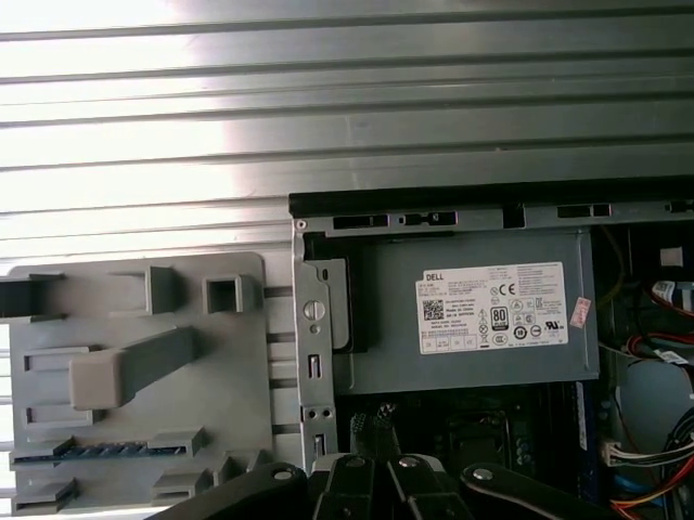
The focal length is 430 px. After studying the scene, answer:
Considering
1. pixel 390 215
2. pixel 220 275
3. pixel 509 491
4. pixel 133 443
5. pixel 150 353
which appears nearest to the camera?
pixel 509 491

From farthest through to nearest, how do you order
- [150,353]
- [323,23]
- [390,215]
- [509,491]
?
[323,23] > [150,353] > [390,215] > [509,491]

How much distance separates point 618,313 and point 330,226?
0.29 m

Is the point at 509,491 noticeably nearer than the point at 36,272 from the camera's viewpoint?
Yes

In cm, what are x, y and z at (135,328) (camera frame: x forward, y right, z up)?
(36.4, -18.0, -5.4)

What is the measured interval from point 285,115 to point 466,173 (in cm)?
16.9

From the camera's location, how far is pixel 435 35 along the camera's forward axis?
0.38 metres

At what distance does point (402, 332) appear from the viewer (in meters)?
0.22

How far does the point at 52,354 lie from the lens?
0.35 meters

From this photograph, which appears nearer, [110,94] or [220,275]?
[220,275]

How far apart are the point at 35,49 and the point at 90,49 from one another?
0.05 metres

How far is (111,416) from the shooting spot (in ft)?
1.19

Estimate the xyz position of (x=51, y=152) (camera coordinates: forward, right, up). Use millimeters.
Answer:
(376, -260, 101)

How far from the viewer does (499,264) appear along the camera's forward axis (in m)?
0.22

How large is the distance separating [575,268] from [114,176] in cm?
36.7

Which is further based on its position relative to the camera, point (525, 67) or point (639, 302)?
point (525, 67)

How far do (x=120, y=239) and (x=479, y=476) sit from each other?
364 mm

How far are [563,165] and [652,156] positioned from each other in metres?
0.08

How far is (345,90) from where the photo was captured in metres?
0.38

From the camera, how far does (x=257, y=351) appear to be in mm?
368

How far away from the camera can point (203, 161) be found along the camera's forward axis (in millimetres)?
377

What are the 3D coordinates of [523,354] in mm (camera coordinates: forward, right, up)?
(220, 91, -46)

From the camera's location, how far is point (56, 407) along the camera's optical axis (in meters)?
0.35
